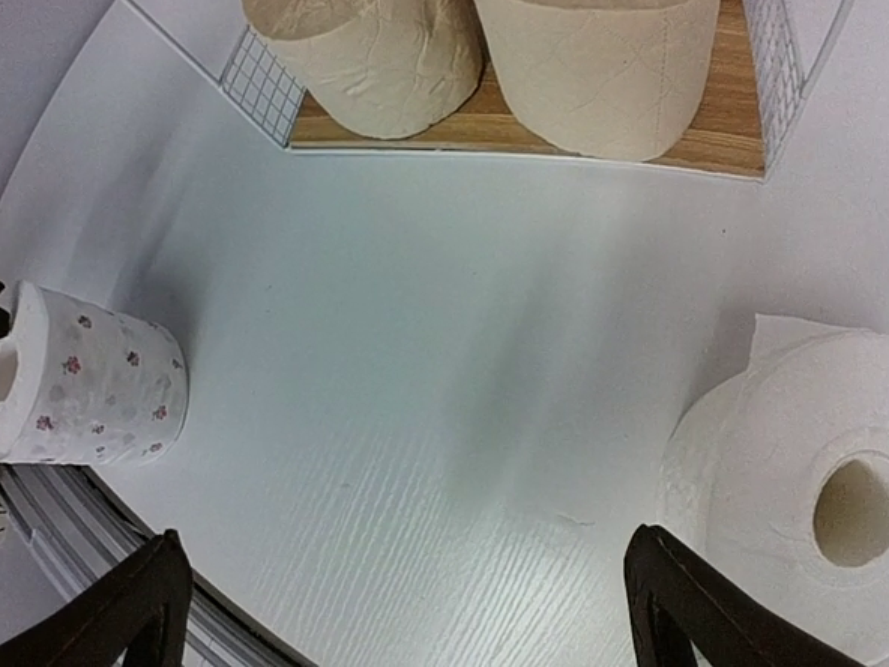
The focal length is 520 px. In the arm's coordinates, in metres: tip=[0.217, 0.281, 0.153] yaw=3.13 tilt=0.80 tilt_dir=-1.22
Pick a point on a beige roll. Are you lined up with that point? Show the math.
Beige roll: at (370, 24)
Spot straight below the gripper: (518, 496)
Gap right in the picture ≈ -0.030 m
Gap up in the picture ≈ 0.194 m
Picture right, in the arm's axes = (cos(yaw), sin(yaw)) = (cos(3.13), sin(3.13)) = (-1.000, 0.012)
Picture up, in the arm's axes = (-sin(yaw), cos(yaw)) = (-0.012, -1.000)
Move = gap right × picture right + gap up × picture up = -0.030 × (-1.000, 0.012) + 0.194 × (-0.012, -1.000) = (0.028, -0.194) m
Goal = tip + move = (0.217, 0.281) + (0.028, -0.194) = (0.245, 0.087) m
Distance to move = √(0.028² + (-0.194)²) = 0.196 m
Lined up (within 0.02 m)? 0.196 ≥ 0.02, so no
